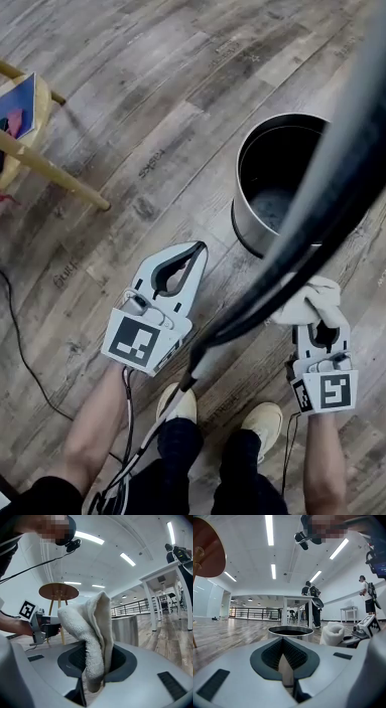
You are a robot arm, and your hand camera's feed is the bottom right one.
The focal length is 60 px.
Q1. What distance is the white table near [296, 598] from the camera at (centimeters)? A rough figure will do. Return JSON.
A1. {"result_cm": 107}

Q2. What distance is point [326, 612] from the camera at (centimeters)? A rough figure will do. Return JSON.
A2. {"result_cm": 443}

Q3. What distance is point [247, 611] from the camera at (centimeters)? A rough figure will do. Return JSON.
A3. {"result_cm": 419}

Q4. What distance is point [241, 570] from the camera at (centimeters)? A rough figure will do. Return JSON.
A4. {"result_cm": 280}

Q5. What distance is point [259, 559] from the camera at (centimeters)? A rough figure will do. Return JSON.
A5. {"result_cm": 238}

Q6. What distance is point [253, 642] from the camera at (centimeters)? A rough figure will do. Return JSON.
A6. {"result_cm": 63}

